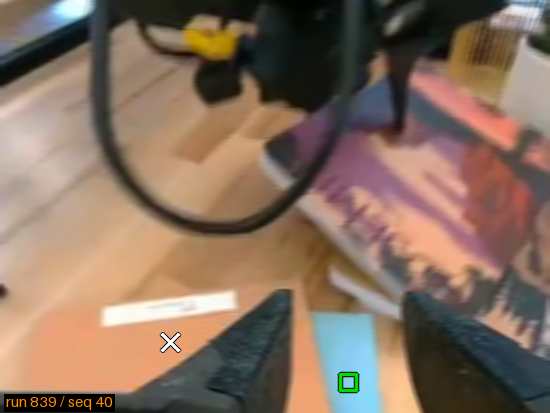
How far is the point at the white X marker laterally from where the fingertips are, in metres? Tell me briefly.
Something like 0.084 meters left.
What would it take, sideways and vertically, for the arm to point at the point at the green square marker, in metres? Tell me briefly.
Shift 0.018 meters right and 0.102 meters down.
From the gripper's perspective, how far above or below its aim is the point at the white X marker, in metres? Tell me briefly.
Roughly 0.091 meters down.
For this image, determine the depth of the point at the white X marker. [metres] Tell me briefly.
Its depth is about 0.257 meters.
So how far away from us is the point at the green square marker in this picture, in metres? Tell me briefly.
Close to 0.240 meters.
